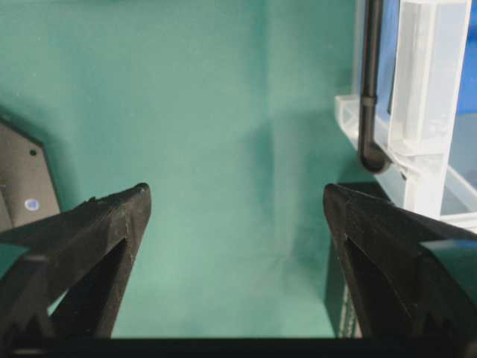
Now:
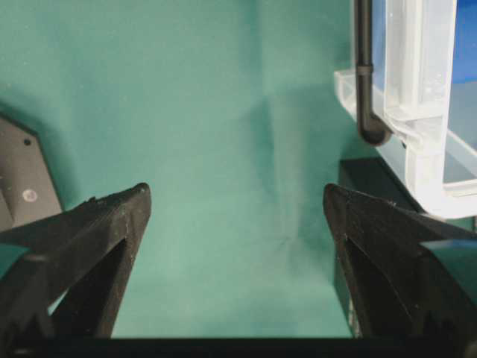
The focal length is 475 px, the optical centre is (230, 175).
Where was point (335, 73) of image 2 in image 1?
[336, 97]
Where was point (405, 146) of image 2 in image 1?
[405, 178]
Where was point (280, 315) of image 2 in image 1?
[270, 331]
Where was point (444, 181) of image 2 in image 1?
[441, 213]
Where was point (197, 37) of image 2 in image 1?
[206, 58]
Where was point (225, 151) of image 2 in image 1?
[226, 169]
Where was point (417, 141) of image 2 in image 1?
[417, 175]
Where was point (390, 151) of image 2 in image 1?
[389, 181]
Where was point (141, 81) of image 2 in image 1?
[148, 98]
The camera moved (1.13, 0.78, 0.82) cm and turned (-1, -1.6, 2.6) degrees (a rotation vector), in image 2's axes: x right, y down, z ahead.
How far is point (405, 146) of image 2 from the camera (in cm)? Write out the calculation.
Match in image 1: (405, 178)
Lens distortion: small
Without the rotation = (405, 178) rotated by (1, 1.6, -2.6) degrees = (420, 161)
Parallax in x = 420 - 405 = 15 px
Pixels from centre = 420 - 230 = 190 px
Depth = (focal length · move right - pixels from centre · move ahead) / parallax = (475 · 1.13 - 190 · 0.82) / 15 = (536.75 - 155.8) / 15 = 380.95 / 15 = 25.4 cm
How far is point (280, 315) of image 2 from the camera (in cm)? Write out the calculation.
Match in image 1: (270, 331)
Lens distortion: small
Without the rotation = (270, 331) rotated by (1, 1.6, -2.6) degrees = (290, 320)
Parallax in x = 290 - 280 = 10 px
Pixels from centre = 290 - 230 = 60 px
Depth = (focal length · move right - pixels from centre · move ahead) / parallax = (475 · 1.13 - 60 · 0.82) / 10 = (536.75 - 49.2) / 10 = 487.55 / 10 = 48.8 cm
